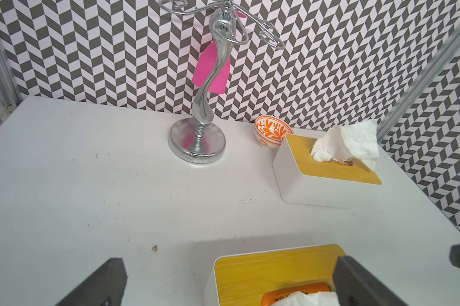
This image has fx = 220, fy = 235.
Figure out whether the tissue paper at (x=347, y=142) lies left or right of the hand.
right
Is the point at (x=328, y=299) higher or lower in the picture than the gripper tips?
Lower.
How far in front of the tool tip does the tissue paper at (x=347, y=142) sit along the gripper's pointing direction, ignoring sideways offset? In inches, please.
13.4in.
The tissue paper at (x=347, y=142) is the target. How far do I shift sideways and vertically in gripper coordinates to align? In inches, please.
Right by 10.4in, down by 4.8in.
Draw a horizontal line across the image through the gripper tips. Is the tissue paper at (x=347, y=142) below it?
No.
